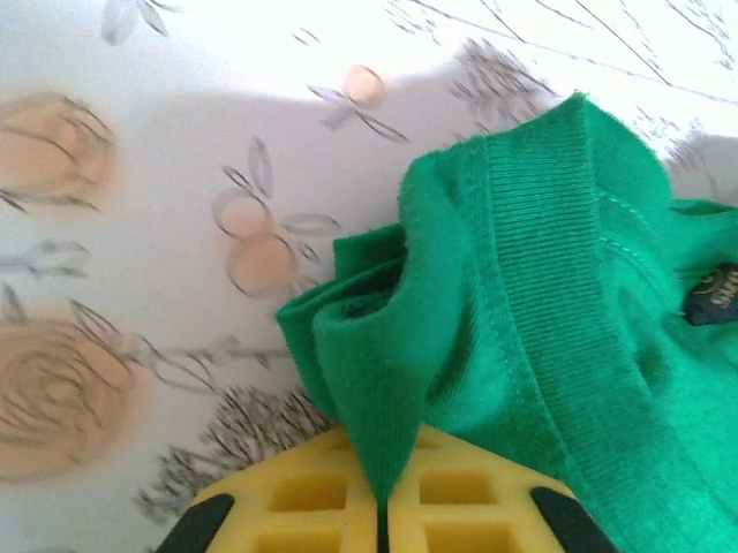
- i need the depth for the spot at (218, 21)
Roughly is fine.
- The camera is separated from the spot at (218, 21) by 8 centimeters.
